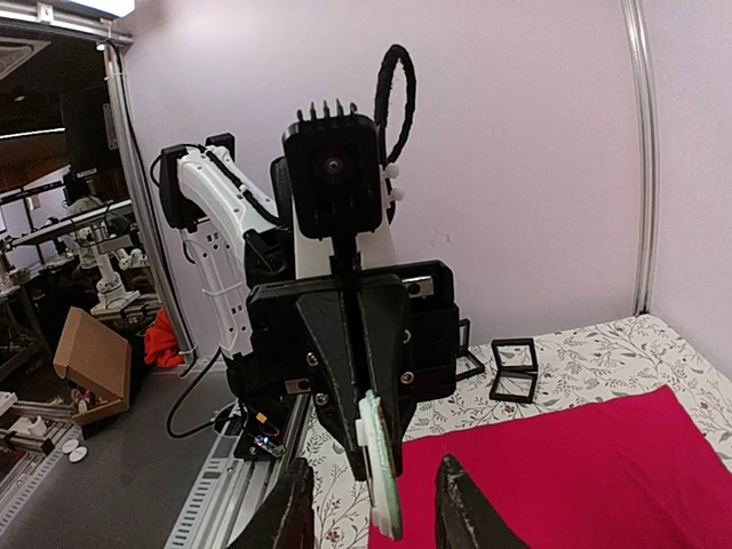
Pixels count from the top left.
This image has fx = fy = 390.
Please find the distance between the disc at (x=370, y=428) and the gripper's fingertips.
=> 1.3 cm
